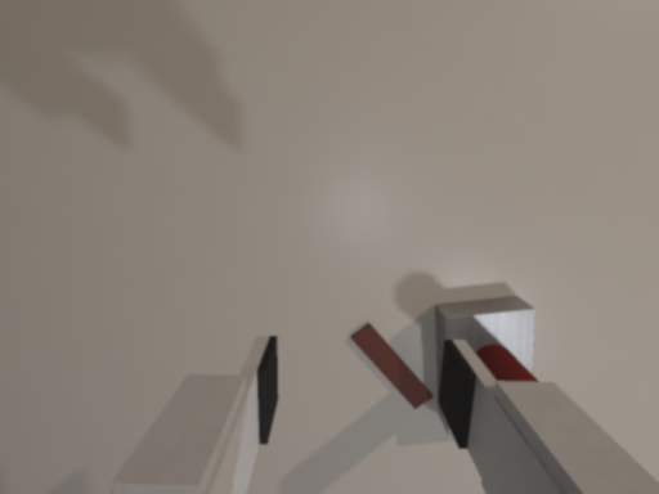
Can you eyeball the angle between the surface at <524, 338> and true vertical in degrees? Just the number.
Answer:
90
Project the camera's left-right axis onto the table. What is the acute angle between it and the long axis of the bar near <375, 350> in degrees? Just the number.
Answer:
50
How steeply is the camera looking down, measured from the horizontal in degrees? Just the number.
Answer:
76
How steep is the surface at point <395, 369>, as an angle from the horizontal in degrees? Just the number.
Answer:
0
